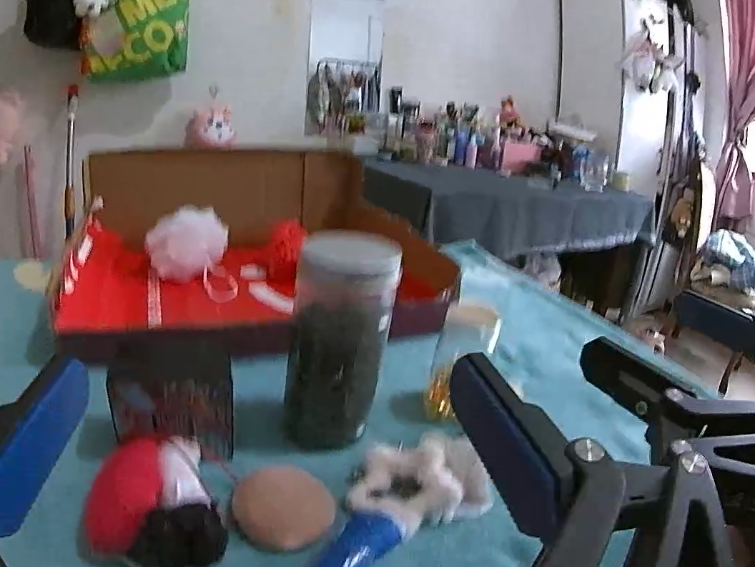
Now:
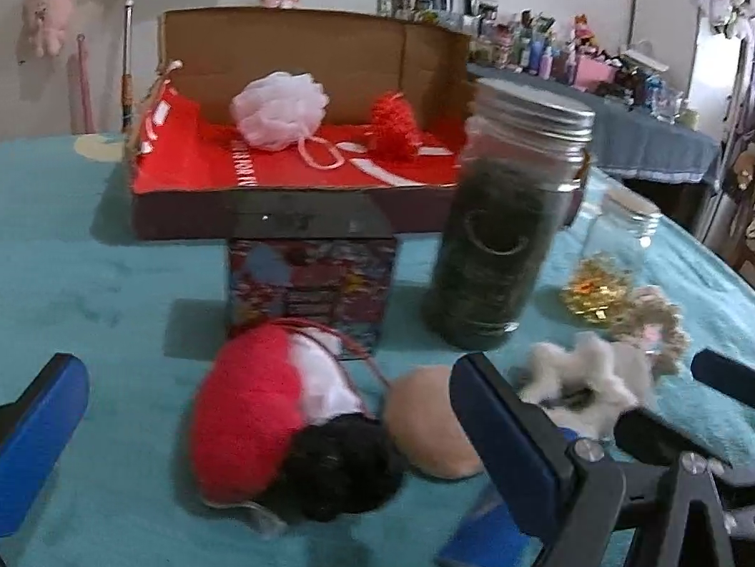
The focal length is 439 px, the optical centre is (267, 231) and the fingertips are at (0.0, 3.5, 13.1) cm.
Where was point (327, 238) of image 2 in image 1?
[176, 378]
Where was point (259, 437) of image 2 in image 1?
[123, 512]
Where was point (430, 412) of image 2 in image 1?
[266, 502]
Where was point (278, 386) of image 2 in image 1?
[142, 480]
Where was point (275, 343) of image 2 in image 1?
[146, 450]
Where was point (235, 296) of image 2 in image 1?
[117, 417]
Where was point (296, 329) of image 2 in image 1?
[163, 441]
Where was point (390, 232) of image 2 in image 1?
[226, 371]
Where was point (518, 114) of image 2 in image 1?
[334, 270]
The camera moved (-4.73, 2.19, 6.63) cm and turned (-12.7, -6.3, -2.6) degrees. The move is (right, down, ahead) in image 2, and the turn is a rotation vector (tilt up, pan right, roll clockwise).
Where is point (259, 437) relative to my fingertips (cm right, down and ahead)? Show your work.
Same point in image 1: (123, 512)
Lens distortion: too large to triangulate
Depth by eye ~ 12.3 cm
Right of the camera ~ -0.2 cm
Down from the camera ~ 6.2 cm
Offset = (right, down, depth) - fingertips = (-0.2, 6.2, 12.3) - (0.0, 3.5, 13.1) = (-0.2, 2.7, -0.8) cm
If I closed now, would that point be between the fingertips? no
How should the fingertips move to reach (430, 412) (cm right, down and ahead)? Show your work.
Same point in image 1: (266, 502)
Lens distortion: too large to triangulate
Depth by eye ~ 15.2 cm
Right of the camera ~ 6.3 cm
Down from the camera ~ 7.0 cm
Offset = (right, down, depth) - fingertips = (6.3, 7.0, 15.2) - (0.0, 3.5, 13.1) = (6.3, 3.5, 2.1) cm
If I closed now, would that point be between the fingertips? no
